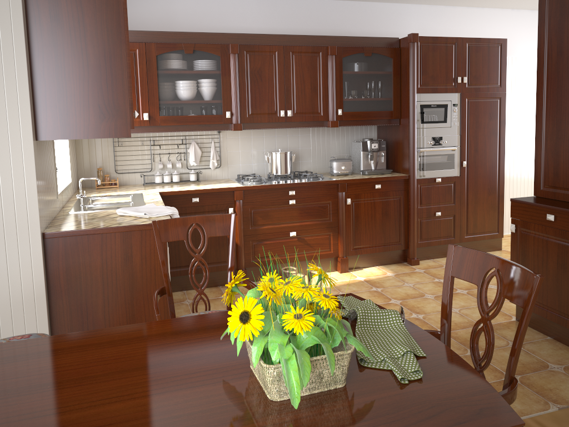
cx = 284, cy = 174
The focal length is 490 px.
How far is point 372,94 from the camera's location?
171 inches

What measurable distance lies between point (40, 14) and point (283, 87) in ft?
6.96

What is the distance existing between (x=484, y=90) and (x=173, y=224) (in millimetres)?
3602

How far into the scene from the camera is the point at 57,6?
2.33 metres

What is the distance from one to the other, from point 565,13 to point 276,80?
2.11 meters

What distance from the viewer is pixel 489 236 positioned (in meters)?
4.73

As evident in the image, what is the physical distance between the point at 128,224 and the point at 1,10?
1.13m

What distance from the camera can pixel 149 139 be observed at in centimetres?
425

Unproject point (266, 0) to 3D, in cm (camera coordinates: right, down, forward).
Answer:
(-16, -158, 445)

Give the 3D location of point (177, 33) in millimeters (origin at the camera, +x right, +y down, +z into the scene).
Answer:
(-831, -1091, 3816)

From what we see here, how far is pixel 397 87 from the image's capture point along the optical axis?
4.41m

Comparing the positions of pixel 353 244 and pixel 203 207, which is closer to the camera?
pixel 203 207

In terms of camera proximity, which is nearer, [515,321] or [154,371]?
[154,371]

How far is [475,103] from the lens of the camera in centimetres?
454

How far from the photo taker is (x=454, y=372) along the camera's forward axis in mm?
1074

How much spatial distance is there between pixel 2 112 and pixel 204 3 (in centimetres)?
250

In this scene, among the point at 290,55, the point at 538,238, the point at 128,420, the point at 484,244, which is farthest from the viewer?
the point at 484,244

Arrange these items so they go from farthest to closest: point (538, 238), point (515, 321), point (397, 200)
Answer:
point (397, 200)
point (515, 321)
point (538, 238)

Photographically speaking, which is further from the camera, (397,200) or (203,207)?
(397,200)

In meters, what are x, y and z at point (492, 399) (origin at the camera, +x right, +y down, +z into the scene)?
(0.41, 0.44, 0.97)

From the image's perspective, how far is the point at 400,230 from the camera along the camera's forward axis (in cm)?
443

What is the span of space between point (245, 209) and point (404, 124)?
64.3 inches

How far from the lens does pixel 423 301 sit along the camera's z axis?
354cm
